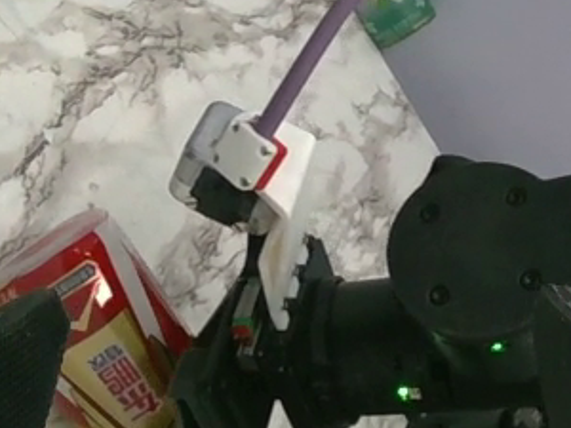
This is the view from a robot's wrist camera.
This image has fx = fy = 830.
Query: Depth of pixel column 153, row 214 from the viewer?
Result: approx. 493 millimetres
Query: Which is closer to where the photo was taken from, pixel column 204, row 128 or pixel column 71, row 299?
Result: pixel column 204, row 128
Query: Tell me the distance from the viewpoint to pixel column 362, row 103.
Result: approx. 705 millimetres
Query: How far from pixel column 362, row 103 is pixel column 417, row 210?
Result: approx. 459 millimetres
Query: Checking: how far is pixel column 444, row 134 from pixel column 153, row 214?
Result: approx. 420 millimetres
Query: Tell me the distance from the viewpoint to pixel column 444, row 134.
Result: approx. 829 millimetres
